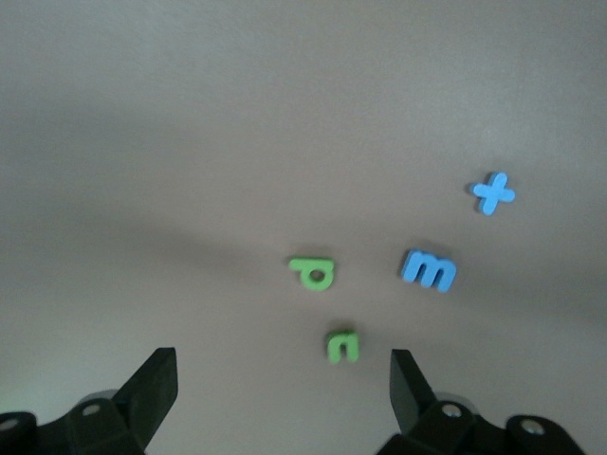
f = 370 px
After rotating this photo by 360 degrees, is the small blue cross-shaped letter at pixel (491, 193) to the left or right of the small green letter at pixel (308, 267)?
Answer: right
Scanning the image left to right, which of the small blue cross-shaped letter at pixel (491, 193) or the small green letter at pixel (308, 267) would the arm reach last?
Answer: the small blue cross-shaped letter
